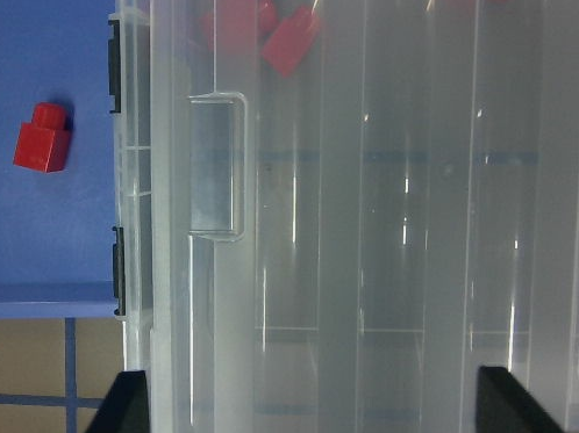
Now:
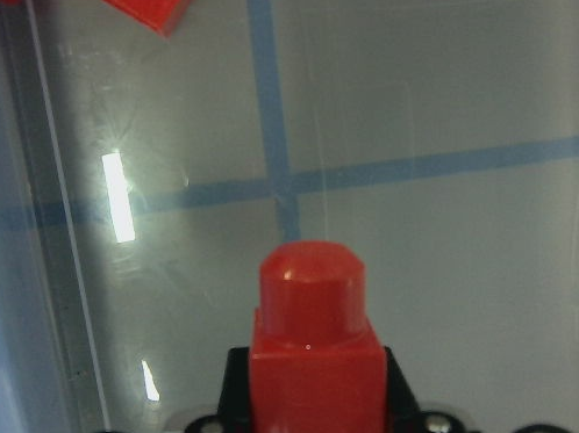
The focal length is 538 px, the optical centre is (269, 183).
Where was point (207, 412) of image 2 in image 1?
on the gripper
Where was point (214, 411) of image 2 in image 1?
on the gripper
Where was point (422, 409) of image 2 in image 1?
on the gripper
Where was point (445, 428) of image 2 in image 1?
on the gripper
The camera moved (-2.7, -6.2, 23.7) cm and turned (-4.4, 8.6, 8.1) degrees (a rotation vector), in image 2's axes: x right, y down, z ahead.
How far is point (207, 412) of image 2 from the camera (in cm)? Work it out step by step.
Same point in image 1: it moves with the camera, so can't triangulate
Depth ≈ 12.2 cm
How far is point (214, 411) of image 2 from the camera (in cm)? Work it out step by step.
Same point in image 1: it moves with the camera, so can't triangulate
Depth ≈ 12.3 cm
